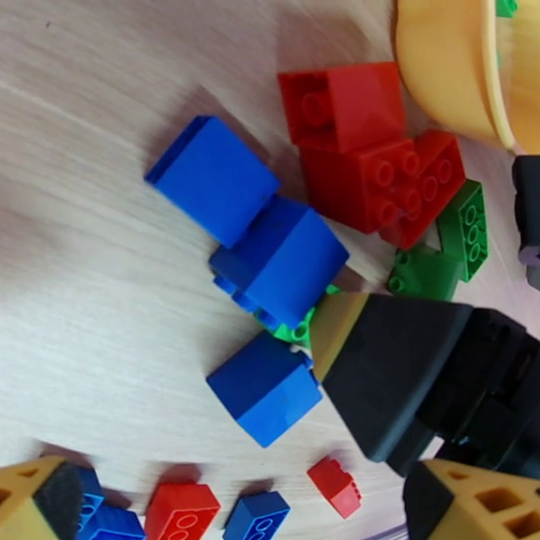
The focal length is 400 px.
(1) Suppose each object is pasted where the other one was. Is the glossy blue plastic brick at (265, 384) now to the right or left of the green brick at (461, 224)?
Solution: right
(2) If a loop walks image rows from top to bottom, which of the green brick at (461, 224) or the glossy blue plastic brick at (265, 384) does it hit last?
Solution: the glossy blue plastic brick
(3) A curtain drawn sideways across the camera's view hides the blue lego at (208, 172) sooner than the green brick at (461, 224). Was it drawn from the right or left?
Solution: left
